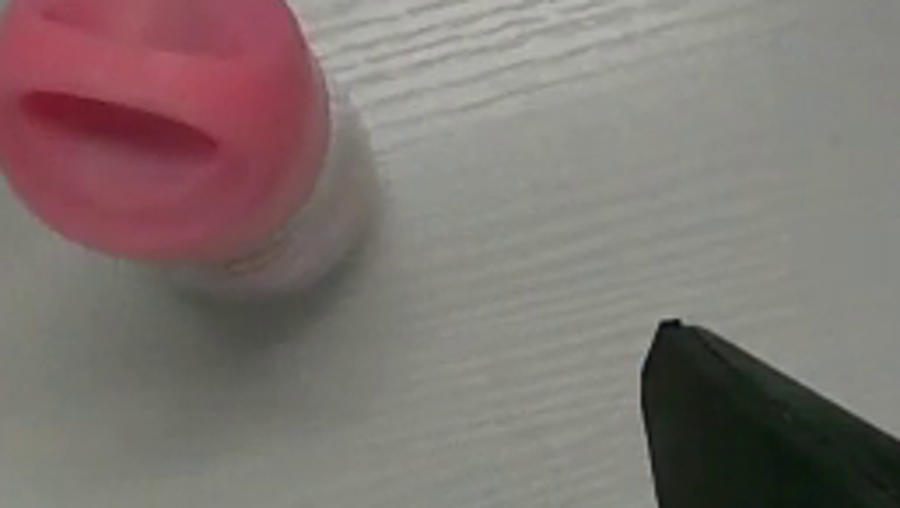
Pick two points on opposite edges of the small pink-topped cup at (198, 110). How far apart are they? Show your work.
True size ≈ 4.0 cm
Endpoints: (32, 211), (308, 45)
Size in the image = sqrt((308 - 32)^2 + (211 - 45)^2) = 322 px
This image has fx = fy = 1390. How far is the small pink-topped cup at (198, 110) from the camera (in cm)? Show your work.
Distance from the camera = focal length * true size / size in the image = 1390 * 4.0 / 322 = 17.3 cm
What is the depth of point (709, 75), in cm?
28.5
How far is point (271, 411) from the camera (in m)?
0.28
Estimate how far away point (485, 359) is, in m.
0.28
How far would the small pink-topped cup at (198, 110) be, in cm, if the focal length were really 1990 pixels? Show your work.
Distance from the camera = focal length * true size / size in the image = 1990 * 4.0 / 322 = 24.7 cm
